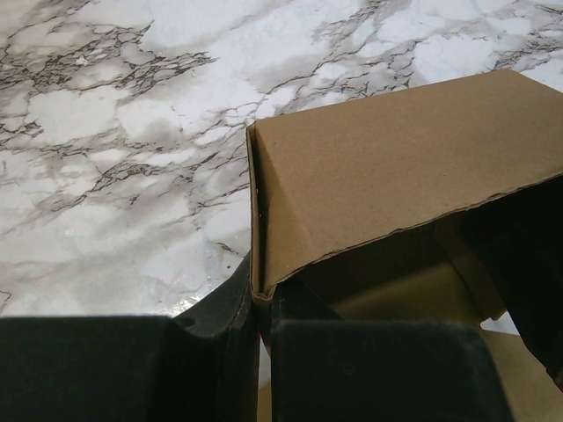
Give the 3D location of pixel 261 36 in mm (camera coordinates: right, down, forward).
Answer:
(-16, -131, 250)

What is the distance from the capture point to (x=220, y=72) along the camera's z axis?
0.784ft

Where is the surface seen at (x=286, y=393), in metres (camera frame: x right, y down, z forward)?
(0.000, 0.015, 0.030)

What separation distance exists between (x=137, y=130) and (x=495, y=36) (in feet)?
0.889

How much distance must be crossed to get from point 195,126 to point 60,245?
0.356ft

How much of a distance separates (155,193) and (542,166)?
7.48 inches

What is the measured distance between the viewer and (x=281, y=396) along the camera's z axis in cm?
3.0

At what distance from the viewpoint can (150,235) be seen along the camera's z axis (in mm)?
203

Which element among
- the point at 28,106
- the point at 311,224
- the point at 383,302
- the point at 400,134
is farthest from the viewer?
the point at 28,106

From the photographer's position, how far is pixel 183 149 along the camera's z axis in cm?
22.0

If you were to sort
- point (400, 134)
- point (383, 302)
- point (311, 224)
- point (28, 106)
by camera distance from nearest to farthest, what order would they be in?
1. point (311, 224)
2. point (400, 134)
3. point (383, 302)
4. point (28, 106)

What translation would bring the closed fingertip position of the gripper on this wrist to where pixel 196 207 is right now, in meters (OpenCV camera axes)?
(-0.046, -0.023, 0.060)

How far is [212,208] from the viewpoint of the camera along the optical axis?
0.209m

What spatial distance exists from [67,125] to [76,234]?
0.075 m

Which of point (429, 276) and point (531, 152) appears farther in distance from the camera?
point (429, 276)

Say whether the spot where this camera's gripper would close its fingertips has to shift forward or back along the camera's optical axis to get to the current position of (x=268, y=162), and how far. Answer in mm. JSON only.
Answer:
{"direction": "back", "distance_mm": 44}

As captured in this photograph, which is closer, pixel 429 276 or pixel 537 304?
pixel 537 304

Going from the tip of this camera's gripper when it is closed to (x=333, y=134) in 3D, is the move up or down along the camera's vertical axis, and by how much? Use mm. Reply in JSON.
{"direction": "up", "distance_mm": 44}

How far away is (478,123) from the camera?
112mm

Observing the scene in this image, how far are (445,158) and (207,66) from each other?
0.632 ft

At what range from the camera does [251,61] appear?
9.56 inches

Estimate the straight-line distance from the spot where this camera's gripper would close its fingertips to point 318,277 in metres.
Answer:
0.042

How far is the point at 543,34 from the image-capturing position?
0.261m

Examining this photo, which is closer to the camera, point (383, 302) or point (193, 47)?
point (383, 302)

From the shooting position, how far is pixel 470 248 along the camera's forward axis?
0.158m

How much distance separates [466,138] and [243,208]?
133mm

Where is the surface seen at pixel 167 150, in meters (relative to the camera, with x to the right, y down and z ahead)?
(-0.074, -0.041, 0.220)
